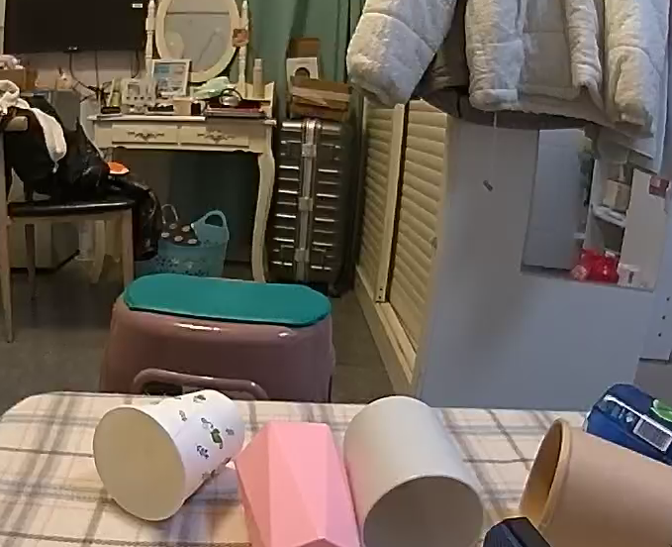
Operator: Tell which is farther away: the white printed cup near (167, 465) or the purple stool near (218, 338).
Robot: The purple stool
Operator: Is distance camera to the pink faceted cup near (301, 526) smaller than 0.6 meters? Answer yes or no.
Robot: Yes
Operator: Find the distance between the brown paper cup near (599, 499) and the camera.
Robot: About 0.30 meters
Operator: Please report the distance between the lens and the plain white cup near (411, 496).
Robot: About 0.30 meters
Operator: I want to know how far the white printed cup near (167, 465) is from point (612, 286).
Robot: About 1.33 meters
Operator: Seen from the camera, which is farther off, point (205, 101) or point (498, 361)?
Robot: Point (205, 101)
